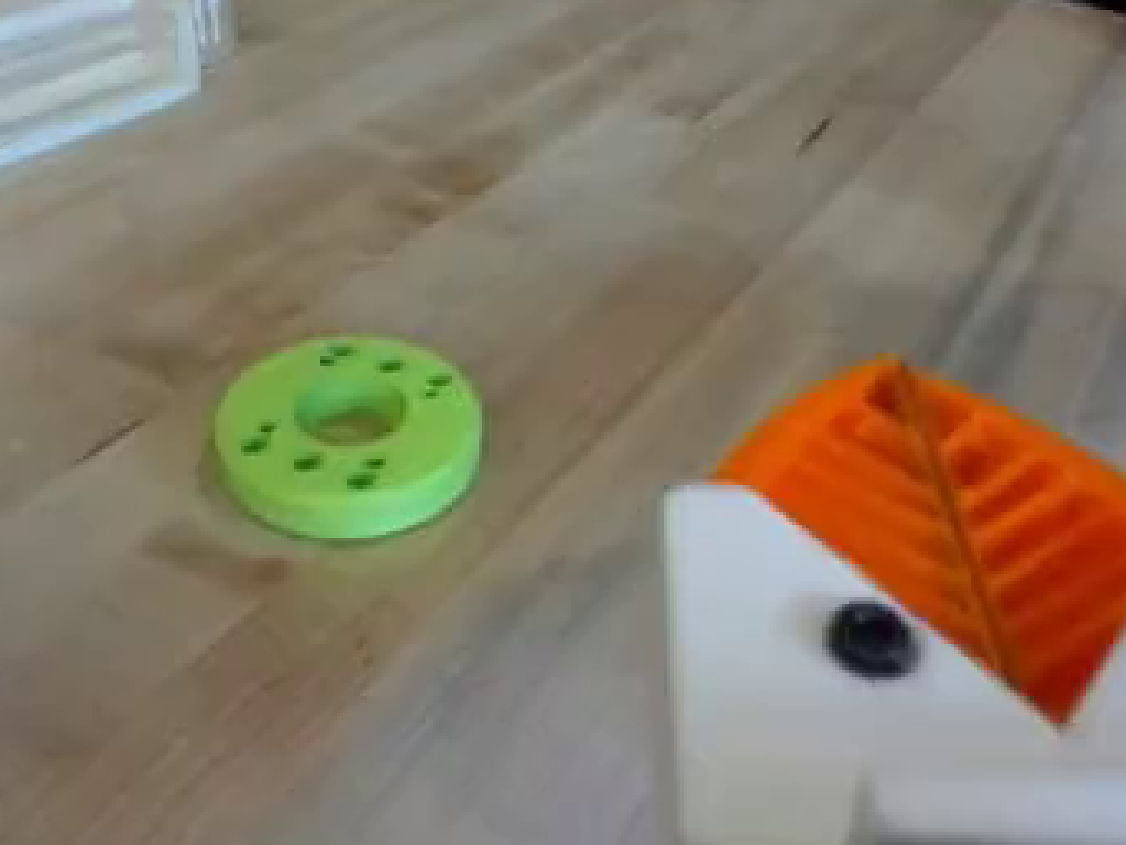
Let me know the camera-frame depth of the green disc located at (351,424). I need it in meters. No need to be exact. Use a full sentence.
In camera coordinates, the green disc located at (351,424) has a depth of 0.42 m.
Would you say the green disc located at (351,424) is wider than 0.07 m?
Yes
